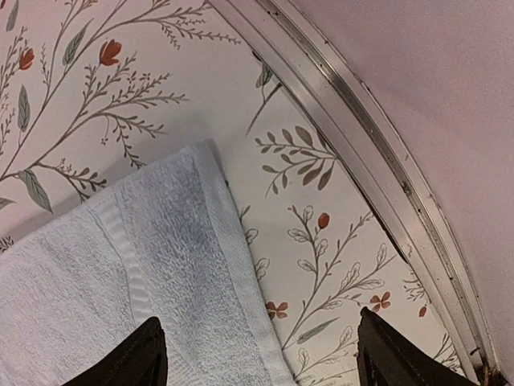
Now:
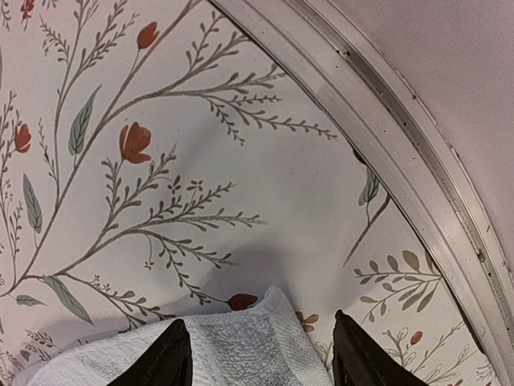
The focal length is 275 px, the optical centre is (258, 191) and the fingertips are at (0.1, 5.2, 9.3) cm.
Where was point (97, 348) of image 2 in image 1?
[54, 227]
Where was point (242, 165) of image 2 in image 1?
[177, 62]
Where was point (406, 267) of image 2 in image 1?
[300, 141]
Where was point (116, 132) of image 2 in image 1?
[99, 46]
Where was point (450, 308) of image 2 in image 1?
[353, 192]
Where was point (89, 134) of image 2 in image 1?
[79, 50]
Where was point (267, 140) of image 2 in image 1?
[195, 46]
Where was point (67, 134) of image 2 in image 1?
[63, 51]
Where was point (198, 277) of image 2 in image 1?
[138, 147]
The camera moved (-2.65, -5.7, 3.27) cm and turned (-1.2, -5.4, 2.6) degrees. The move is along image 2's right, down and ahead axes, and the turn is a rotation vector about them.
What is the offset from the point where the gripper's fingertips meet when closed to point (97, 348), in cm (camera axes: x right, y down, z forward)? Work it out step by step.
Match in image 1: (54, 227)
Lens distortion: too large to triangulate
Estimated depth ≈ 10.8 cm
Right of the camera ≈ -8.3 cm
Down from the camera ≈ 8.1 cm
From the fingertips = (right, down, depth) - fingertips = (-8.3, 8.1, 10.8) - (0.1, 5.2, 9.3) = (-8.4, 2.9, 1.5) cm
Would the fingertips close on that exact spot? no
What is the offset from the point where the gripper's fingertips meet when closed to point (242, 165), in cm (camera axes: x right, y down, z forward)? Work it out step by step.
Match in image 1: (177, 62)
Lens distortion: too large to triangulate
Estimated depth ≈ 9.2 cm
Right of the camera = (x - centre x) * depth / focal length = (242 - 258) * 9.2 / 275 = -0.5 cm
Down from the camera = (y - centre y) * depth / focal length = (165 - 191) * 9.2 / 275 = -0.9 cm
From the fingertips = (right, down, depth) - fingertips = (-0.5, -0.9, 9.2) - (0.1, 5.2, 9.3) = (-0.6, -6.1, -0.1) cm
Would the fingertips close on that exact spot? no
